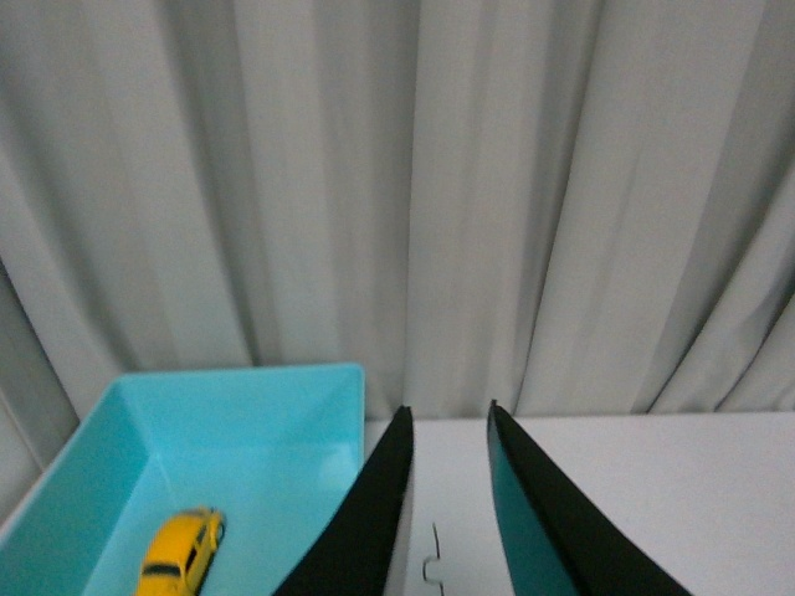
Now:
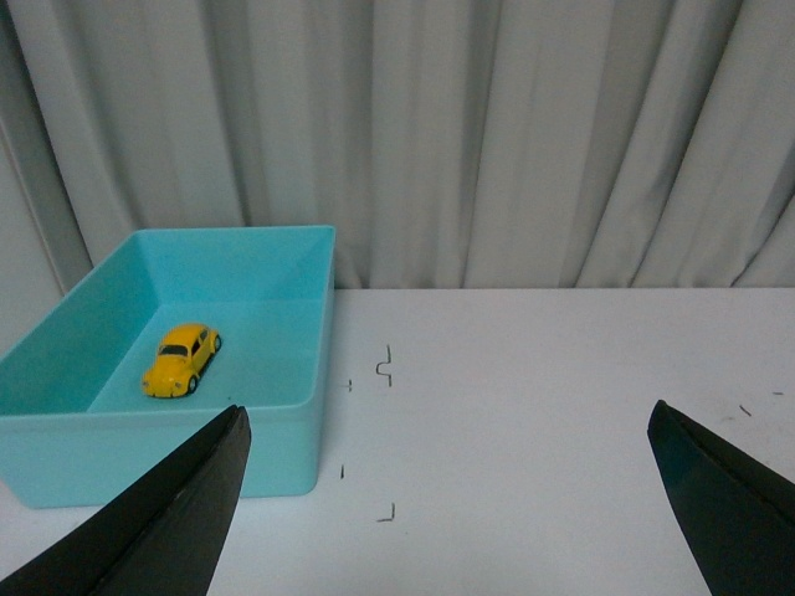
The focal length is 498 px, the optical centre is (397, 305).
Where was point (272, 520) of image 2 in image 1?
out of view
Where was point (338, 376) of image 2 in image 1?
hidden
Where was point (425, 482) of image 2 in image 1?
out of view
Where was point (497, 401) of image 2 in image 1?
hidden
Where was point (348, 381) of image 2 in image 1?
hidden
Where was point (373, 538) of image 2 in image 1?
out of view
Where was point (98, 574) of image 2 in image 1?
on the gripper
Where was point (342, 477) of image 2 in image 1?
out of view
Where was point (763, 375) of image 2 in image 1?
out of view
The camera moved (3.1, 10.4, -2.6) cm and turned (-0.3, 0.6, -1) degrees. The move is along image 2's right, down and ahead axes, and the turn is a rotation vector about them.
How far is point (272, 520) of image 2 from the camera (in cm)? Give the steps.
Match in image 1: out of view, so can't triangulate
Estimated depth ≈ 37.0 cm
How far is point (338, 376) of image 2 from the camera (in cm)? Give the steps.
Match in image 1: hidden, so can't triangulate
Estimated depth ≈ 51.8 cm
